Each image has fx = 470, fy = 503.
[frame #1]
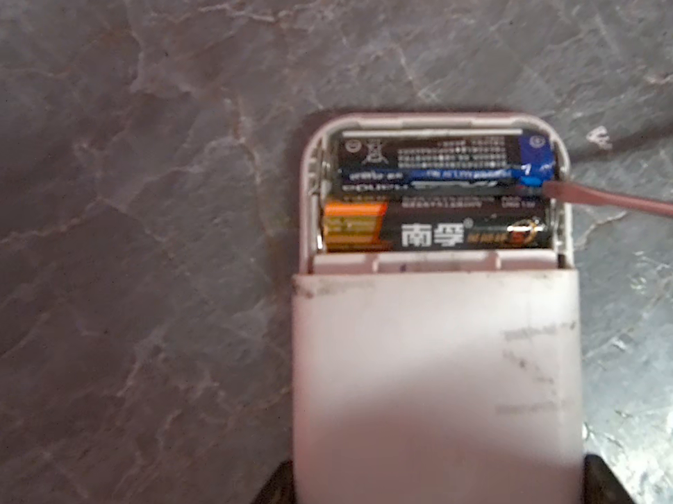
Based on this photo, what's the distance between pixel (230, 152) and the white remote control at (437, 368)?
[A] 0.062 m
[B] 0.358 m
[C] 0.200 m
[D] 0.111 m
A
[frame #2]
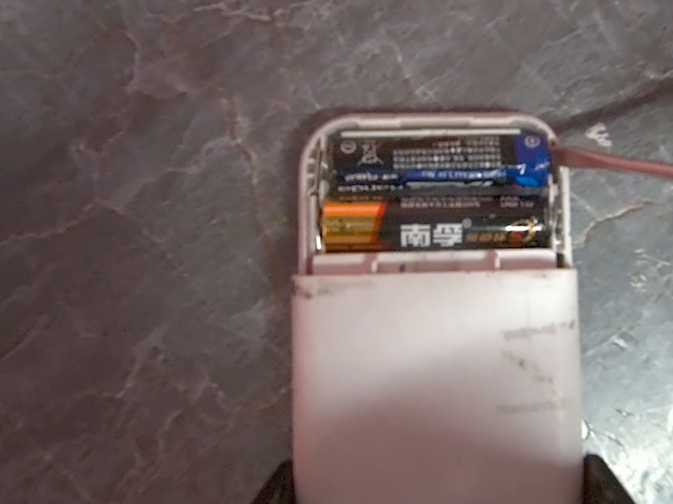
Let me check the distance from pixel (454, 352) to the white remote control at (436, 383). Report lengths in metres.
0.006 m
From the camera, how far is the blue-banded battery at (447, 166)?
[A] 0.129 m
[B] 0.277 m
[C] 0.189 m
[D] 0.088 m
D
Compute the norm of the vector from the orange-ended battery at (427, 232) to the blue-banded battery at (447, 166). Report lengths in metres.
0.013 m
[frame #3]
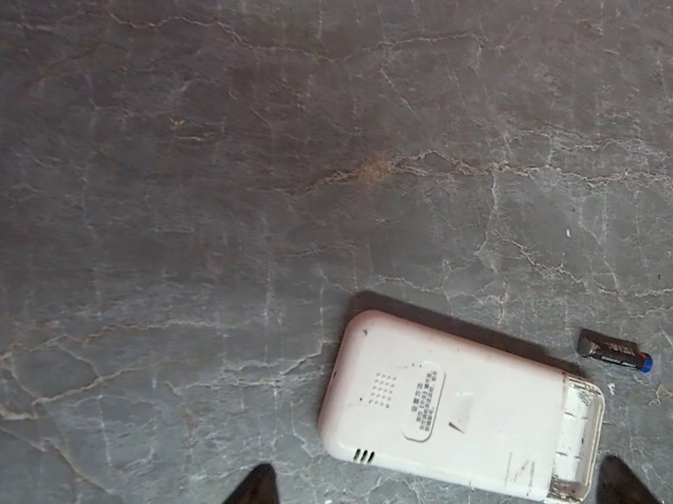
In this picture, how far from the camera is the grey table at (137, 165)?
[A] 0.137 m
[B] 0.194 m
B
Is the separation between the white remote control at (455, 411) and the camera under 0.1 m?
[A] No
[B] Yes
A
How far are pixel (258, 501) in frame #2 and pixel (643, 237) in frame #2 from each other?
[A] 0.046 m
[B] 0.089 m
B
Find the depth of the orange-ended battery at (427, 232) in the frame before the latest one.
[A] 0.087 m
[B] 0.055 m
A
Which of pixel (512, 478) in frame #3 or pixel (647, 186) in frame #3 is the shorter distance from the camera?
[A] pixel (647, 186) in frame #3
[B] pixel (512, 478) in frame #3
B
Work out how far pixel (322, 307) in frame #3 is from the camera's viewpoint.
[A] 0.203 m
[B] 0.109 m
A
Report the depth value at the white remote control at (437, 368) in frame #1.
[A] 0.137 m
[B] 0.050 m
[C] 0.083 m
C
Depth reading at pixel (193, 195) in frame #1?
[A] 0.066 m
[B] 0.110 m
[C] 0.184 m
B
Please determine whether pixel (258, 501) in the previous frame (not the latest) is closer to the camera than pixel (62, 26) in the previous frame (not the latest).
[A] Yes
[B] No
A
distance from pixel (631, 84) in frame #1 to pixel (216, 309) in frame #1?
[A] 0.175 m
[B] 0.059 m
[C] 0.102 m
C
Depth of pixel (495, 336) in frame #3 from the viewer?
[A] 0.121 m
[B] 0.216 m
B
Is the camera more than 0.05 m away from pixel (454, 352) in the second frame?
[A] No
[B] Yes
B
